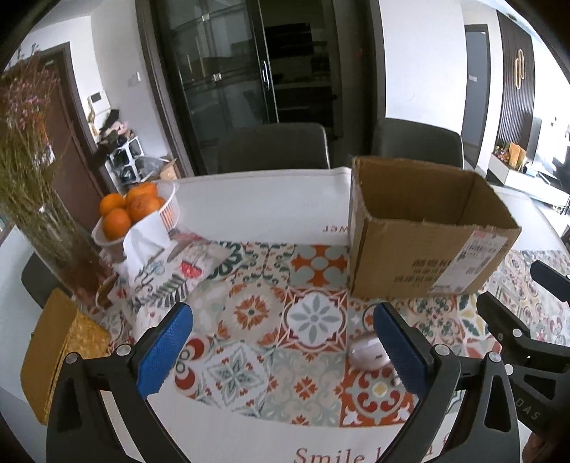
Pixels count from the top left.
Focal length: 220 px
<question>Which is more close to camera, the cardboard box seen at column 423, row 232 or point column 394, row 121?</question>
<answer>Closer: the cardboard box seen at column 423, row 232</answer>
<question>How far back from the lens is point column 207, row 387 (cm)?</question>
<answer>Close to 23.1cm.</answer>
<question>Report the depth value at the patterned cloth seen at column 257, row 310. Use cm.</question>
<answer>Somewhere near 31.2cm.</answer>
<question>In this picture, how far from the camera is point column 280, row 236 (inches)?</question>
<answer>Looks like 16.5in.</answer>
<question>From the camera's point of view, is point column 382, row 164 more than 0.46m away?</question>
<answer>no</answer>
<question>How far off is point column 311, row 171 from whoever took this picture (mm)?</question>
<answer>It's about 592mm away.</answer>
